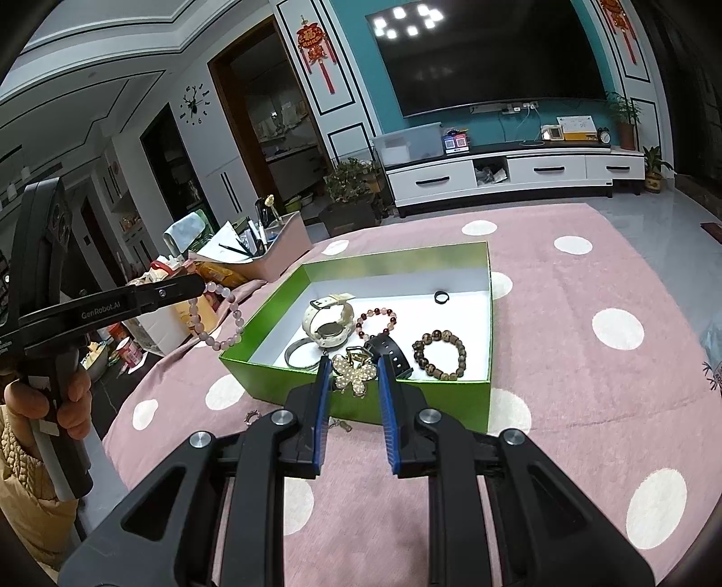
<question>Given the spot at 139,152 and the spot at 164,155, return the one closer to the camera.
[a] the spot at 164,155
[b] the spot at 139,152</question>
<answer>b</answer>
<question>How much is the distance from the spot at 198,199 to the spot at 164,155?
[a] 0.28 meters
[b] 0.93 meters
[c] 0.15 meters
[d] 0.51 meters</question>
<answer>b</answer>
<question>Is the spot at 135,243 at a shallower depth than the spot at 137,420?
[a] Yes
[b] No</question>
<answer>b</answer>
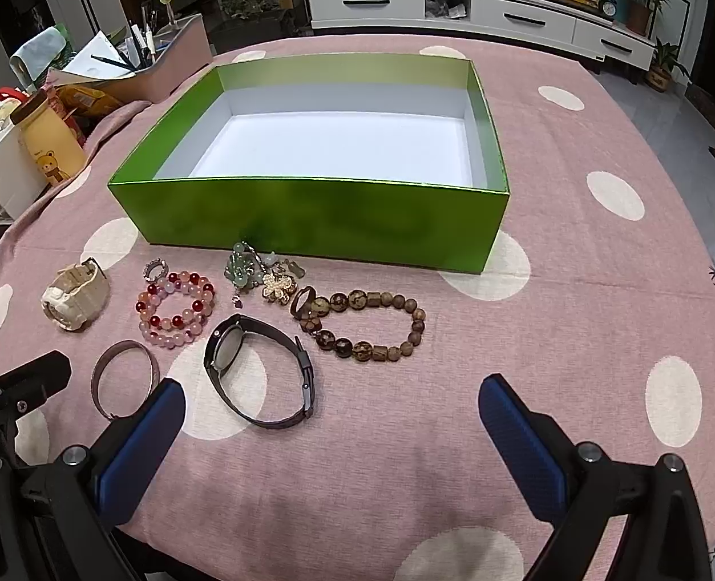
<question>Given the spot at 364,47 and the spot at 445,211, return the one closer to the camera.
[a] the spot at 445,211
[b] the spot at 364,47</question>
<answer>a</answer>
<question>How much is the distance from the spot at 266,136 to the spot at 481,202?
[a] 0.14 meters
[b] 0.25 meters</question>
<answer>b</answer>
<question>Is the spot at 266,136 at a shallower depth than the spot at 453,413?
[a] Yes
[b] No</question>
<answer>b</answer>
